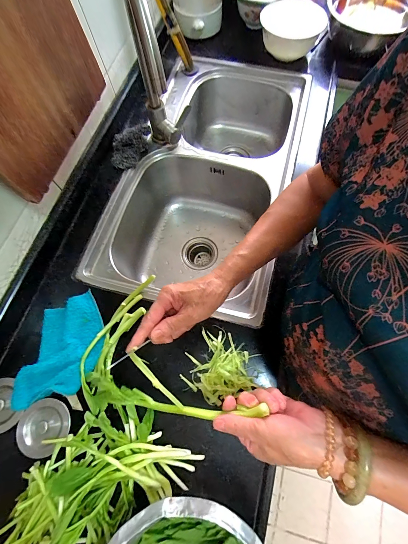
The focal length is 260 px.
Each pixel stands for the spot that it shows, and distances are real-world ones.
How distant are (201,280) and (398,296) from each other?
0.23 metres

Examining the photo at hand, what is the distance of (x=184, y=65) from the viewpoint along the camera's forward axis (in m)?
0.83

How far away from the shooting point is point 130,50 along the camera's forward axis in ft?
2.37

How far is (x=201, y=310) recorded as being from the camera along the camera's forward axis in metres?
0.34

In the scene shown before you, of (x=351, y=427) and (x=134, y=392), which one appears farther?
(x=134, y=392)

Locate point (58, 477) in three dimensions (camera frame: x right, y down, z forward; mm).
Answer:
(-215, 306, 399)

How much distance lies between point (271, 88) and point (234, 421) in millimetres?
964

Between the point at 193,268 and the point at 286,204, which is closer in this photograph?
the point at 286,204

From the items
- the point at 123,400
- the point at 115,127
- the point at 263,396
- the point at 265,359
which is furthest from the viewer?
the point at 115,127

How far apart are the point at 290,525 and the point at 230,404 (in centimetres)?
116.4

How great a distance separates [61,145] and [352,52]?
0.87m

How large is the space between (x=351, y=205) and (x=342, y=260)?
0.05 m

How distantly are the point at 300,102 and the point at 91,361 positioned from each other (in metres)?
0.86

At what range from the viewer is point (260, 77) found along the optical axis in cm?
81.1

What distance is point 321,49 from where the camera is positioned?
82.7cm

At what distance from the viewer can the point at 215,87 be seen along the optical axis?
0.85 metres

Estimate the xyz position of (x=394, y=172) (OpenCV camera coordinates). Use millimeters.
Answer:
(140, -73, 180)

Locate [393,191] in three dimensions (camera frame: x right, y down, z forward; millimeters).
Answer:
(140, -60, 181)

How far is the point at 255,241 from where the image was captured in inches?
14.74

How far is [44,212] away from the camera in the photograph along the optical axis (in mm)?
574

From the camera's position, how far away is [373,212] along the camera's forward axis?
7.48 inches

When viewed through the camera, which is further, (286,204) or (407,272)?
(286,204)

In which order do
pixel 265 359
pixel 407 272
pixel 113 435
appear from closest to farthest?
pixel 407 272 → pixel 113 435 → pixel 265 359
